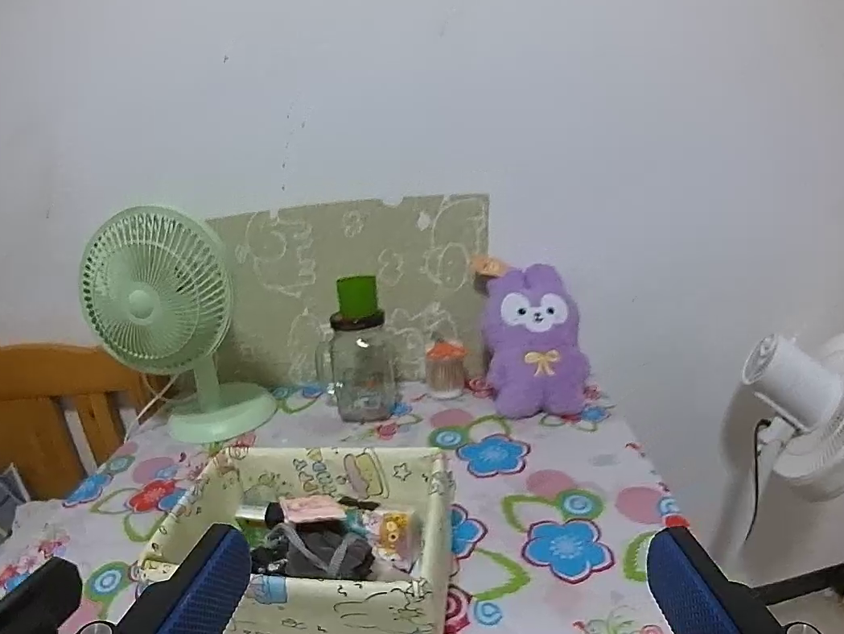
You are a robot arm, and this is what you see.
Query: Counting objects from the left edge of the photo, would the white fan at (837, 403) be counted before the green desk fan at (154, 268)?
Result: No.
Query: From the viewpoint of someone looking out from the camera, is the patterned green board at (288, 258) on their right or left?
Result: Left.
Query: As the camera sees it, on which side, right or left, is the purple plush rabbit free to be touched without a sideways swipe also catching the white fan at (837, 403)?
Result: Left.
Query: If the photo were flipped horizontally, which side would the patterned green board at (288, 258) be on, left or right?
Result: Right.
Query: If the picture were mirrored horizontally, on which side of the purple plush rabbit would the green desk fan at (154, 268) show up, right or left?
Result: Right.
